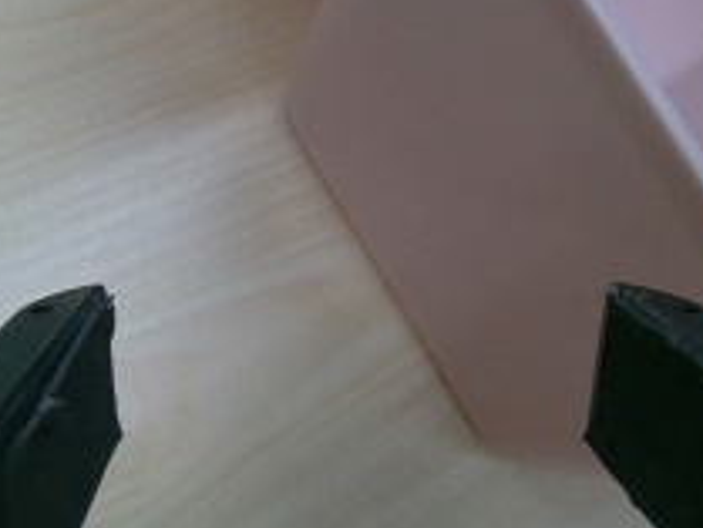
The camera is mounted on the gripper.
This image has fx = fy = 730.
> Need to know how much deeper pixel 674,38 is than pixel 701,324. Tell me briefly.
My estimate is 7.5 inches.
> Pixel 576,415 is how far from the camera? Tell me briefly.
Pixel 576,415 sits about 6.7 inches away.
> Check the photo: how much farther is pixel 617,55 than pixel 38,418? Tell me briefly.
Pixel 617,55 is farther by 1.4 inches.
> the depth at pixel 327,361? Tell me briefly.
8.5 inches or so.
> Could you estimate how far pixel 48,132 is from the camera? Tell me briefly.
I'd estimate 8.0 inches.
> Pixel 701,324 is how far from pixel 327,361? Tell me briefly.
5.3 inches
